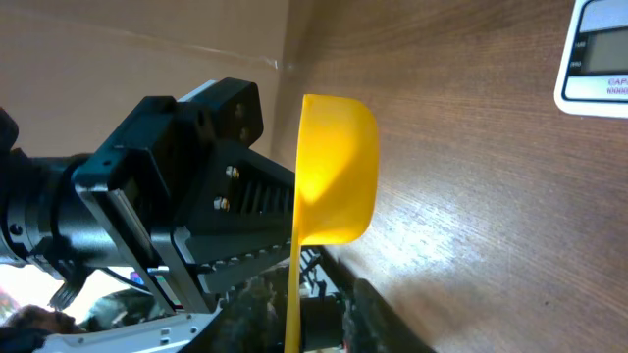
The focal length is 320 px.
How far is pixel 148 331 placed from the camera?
33.1 cm

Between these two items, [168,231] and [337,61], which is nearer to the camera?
[168,231]

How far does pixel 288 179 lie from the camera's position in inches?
6.32

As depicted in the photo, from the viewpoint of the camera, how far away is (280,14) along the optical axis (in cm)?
82.0

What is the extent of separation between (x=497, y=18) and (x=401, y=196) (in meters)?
0.189

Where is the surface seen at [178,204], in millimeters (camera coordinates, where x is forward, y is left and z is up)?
(135, 56, -12)

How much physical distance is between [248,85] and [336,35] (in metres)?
0.392

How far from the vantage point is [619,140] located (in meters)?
0.181

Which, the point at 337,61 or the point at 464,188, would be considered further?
the point at 337,61

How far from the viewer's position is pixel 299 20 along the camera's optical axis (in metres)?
0.735

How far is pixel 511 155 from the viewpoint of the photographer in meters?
0.239

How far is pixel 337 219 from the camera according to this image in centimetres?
11.9

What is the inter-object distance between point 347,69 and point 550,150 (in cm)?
33.5

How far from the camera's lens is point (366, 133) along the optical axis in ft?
0.396

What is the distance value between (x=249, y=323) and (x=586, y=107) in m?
0.220

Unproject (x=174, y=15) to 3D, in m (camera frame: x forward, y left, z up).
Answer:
(0.747, 0.324, 0.380)

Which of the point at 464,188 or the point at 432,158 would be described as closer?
the point at 464,188
